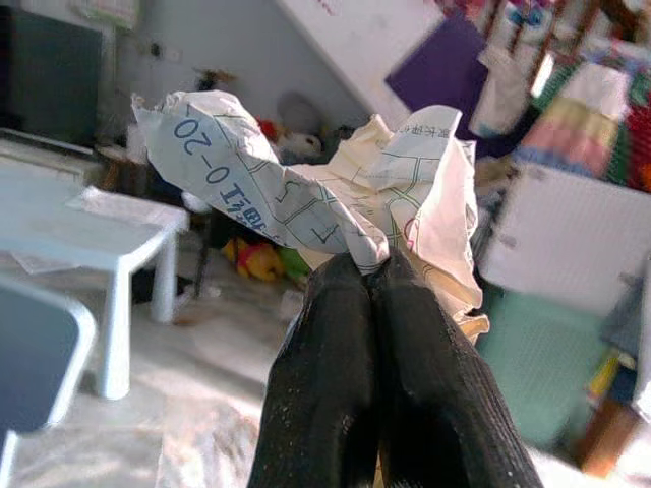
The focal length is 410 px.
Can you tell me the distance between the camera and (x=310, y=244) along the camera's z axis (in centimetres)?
9.0

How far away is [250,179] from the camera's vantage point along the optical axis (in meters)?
0.09

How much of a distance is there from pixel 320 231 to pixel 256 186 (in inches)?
0.70

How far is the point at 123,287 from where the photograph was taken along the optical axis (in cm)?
104.3

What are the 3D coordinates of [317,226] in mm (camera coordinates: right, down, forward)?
(-1, -3, 92)

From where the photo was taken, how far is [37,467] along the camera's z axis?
94.4cm

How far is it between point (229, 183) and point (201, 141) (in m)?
0.01

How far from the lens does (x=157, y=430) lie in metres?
1.10

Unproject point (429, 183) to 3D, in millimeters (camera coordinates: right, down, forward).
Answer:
(28, -15, 108)

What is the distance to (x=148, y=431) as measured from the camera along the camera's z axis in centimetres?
109.3

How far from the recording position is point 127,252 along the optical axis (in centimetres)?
105.5

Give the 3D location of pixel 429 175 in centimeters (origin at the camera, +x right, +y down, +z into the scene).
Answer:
(2.8, -1.7, 11.1)

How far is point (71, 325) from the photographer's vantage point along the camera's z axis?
0.52 meters

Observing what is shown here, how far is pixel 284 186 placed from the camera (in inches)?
3.57
